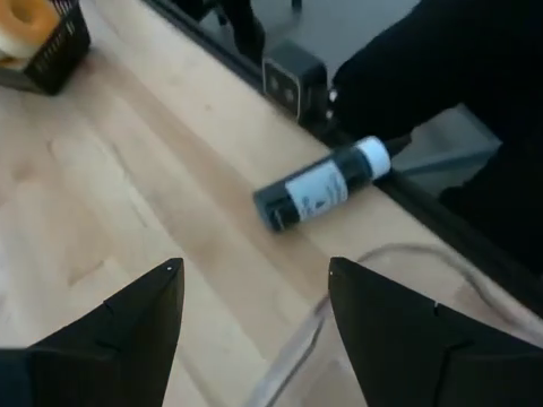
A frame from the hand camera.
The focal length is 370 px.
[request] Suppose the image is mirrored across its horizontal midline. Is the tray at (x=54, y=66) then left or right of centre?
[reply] Left
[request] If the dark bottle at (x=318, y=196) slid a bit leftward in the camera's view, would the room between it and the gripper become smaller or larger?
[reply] Smaller
